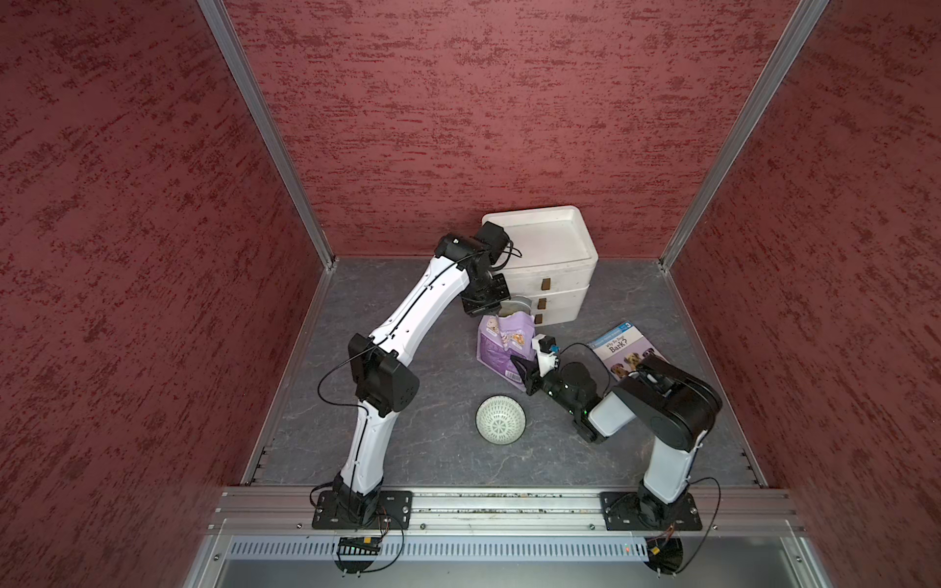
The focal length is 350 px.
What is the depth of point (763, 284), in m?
0.85
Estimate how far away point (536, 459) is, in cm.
82.4
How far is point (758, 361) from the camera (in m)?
0.86
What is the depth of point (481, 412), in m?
0.85
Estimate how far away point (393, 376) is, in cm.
50.3
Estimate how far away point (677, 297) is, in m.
1.21
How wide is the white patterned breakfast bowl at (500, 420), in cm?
11.6
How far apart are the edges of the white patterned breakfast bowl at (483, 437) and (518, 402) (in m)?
0.12
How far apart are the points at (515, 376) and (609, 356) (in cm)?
28.8
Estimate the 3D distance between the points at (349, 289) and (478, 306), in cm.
58.9
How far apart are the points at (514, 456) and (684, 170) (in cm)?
90.0
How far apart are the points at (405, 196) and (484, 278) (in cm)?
52.6
